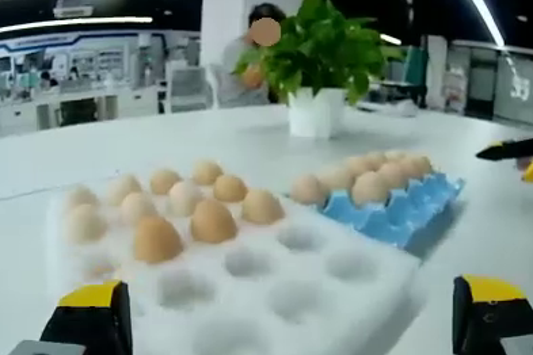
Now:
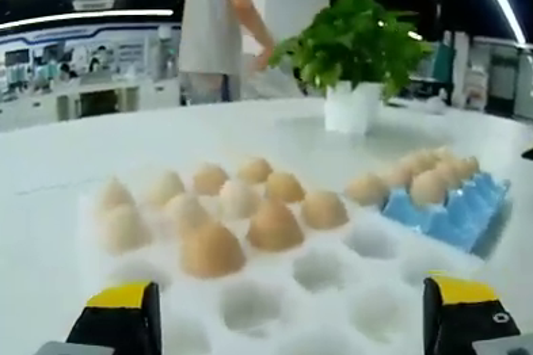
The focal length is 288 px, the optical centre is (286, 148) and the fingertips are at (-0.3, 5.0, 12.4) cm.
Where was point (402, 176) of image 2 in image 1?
[345, 177]
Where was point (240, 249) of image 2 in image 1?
[179, 241]
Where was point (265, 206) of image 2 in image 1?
[203, 204]
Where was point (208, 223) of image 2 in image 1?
[153, 218]
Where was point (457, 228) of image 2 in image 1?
[394, 226]
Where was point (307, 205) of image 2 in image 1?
[245, 203]
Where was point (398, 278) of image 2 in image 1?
[323, 270]
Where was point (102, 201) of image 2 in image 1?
[68, 202]
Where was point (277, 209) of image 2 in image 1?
[214, 206]
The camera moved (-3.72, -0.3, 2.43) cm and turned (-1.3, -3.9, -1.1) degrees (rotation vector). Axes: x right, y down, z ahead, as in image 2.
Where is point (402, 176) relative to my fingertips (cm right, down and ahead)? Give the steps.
Same point in image 1: (345, 177)
Lens distortion: too large to triangulate
Depth by eye ≈ 29.9 cm
Right of the camera ≈ 12.8 cm
Down from the camera ≈ 3.1 cm
From the fingertips = (right, down, depth) - fingertips = (12.8, 3.1, 29.9) - (-0.3, 5.0, 12.4) = (13.1, -1.9, 17.5) cm
Is that point where the fingertips would close? no
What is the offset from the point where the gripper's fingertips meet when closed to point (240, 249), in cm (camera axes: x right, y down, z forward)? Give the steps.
Same point in image 1: (179, 241)
Lens distortion: too large to triangulate
Depth by eye ≈ 17.9 cm
Right of the camera ≈ -3.0 cm
Down from the camera ≈ 6.6 cm
From the fingertips = (right, down, depth) - fingertips = (-3.0, 6.6, 17.9) - (-0.3, 5.0, 12.4) = (-2.7, 1.6, 5.5) cm
Is that point where the fingertips would close? no
